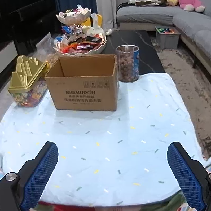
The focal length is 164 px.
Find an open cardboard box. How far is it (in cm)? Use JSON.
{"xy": [85, 84], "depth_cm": 51.3}
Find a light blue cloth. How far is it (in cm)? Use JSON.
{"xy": [100, 140], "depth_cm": 49.1}
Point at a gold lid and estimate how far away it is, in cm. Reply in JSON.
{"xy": [28, 84], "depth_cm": 58.1}
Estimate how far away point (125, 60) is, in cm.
65.7
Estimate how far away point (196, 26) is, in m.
1.352
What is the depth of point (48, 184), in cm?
38.0
